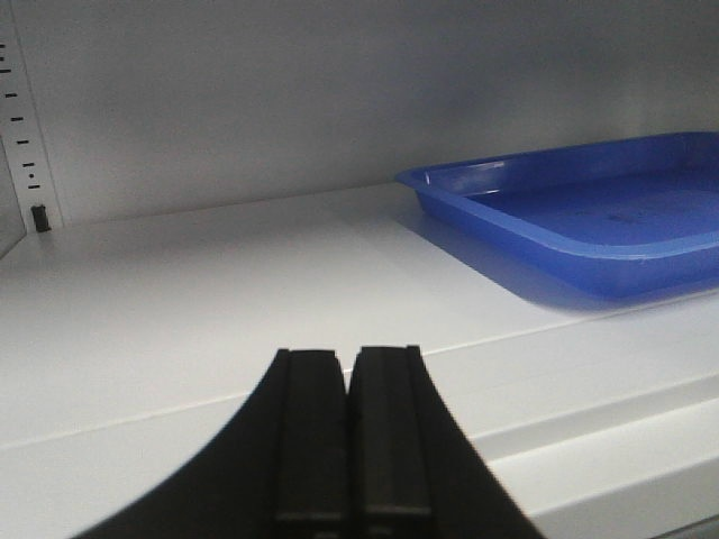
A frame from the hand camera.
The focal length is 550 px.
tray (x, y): [583, 213]
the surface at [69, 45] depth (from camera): 47.7 centimetres
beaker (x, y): no beaker visible
